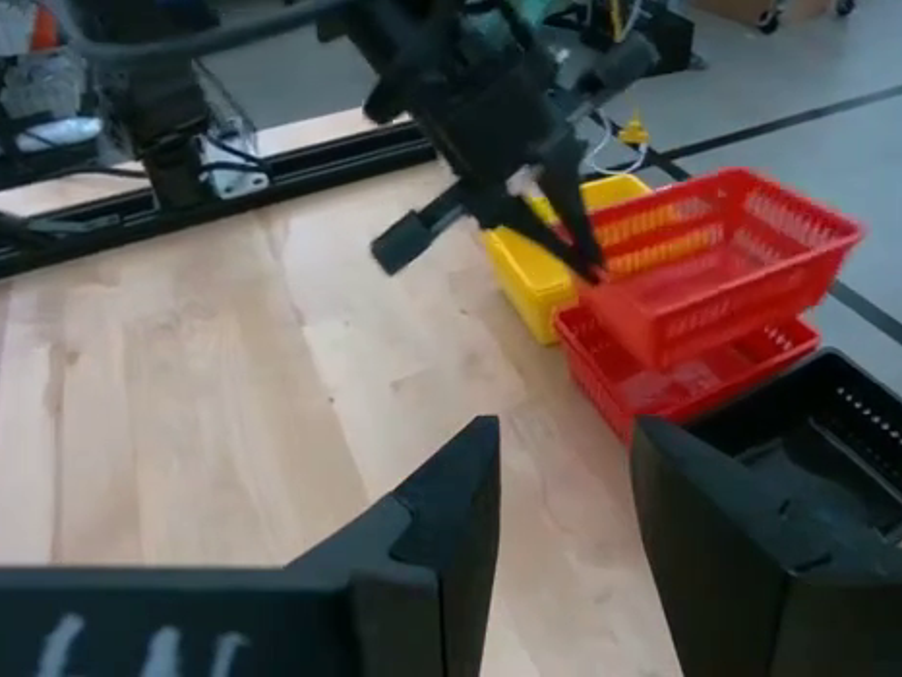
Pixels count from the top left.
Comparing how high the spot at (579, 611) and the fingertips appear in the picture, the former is lower.
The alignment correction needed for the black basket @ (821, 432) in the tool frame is 20.4 centimetres right and 15.5 centimetres down.
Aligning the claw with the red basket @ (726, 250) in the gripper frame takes 15.8 centimetres right and 5.3 centimetres down.
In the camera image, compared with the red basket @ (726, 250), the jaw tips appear lower.
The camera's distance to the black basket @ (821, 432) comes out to 42.3 centimetres.
